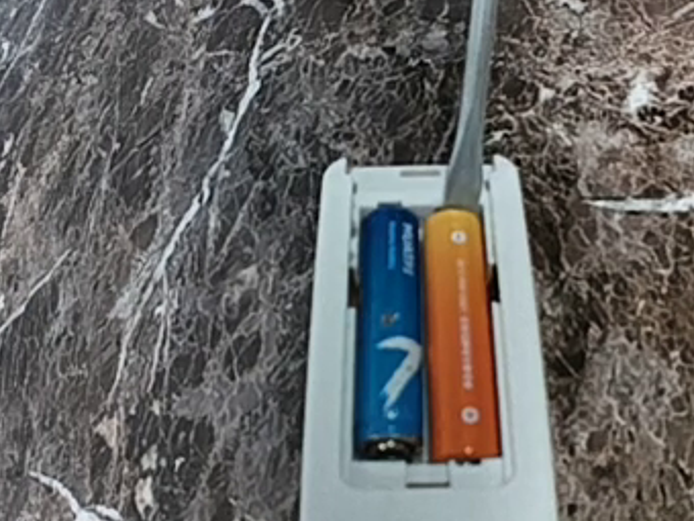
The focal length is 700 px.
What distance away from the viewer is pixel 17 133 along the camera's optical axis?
1.304 ft

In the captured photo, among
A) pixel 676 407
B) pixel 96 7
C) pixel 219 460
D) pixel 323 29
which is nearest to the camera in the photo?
pixel 676 407

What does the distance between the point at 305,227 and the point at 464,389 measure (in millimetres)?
156

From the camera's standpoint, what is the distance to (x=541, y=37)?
0.22m

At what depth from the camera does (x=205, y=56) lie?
0.32 m

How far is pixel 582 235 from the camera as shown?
194mm

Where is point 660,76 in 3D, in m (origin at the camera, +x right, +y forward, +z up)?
(0.095, 0.195, 0.058)

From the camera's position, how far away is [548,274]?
19.6 cm

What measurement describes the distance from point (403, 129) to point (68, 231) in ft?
0.60

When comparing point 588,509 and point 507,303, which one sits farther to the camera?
point 588,509

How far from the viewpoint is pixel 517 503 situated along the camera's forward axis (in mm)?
87

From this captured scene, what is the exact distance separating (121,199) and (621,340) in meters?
0.23

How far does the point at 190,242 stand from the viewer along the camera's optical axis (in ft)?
0.91

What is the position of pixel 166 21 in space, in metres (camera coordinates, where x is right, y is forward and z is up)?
(-0.096, 0.345, 0.124)

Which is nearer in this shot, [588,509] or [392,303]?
[392,303]

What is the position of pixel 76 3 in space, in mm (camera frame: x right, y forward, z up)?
(-178, 415, 167)

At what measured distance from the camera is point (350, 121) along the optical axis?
25.4cm

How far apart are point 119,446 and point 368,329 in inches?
7.79

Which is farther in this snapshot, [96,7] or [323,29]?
[96,7]

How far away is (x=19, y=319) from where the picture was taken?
0.33 meters

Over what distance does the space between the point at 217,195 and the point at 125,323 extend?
2.63 inches

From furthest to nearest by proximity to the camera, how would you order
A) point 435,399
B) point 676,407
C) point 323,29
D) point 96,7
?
point 96,7 > point 323,29 > point 676,407 > point 435,399

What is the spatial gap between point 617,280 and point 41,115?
0.34 m
